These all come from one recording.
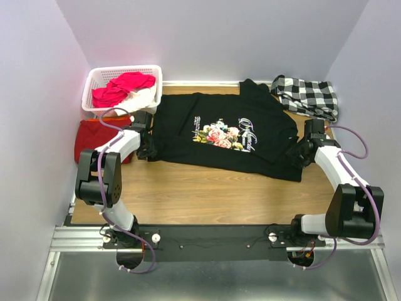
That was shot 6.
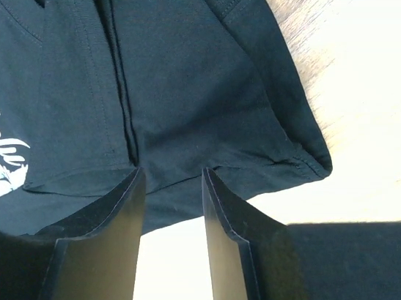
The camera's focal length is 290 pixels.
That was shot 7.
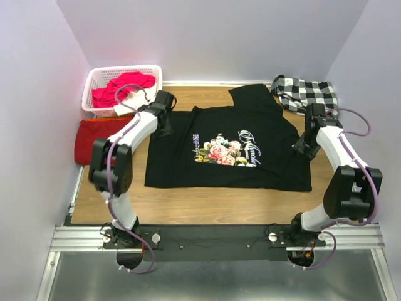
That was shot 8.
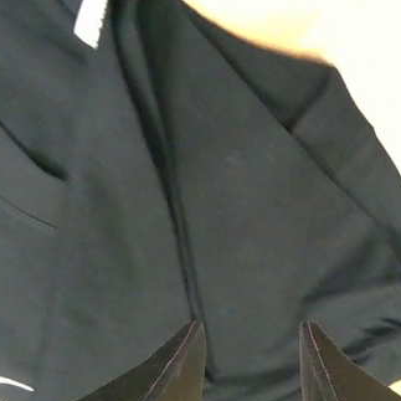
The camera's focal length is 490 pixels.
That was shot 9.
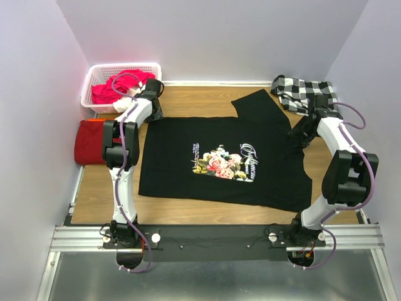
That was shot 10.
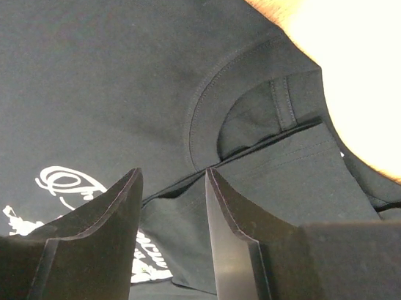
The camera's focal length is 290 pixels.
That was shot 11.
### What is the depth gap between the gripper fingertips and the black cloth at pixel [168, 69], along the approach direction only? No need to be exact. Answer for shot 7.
That'd be 3 inches.

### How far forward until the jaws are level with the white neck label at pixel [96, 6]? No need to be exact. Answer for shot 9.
Approx. 4 inches.

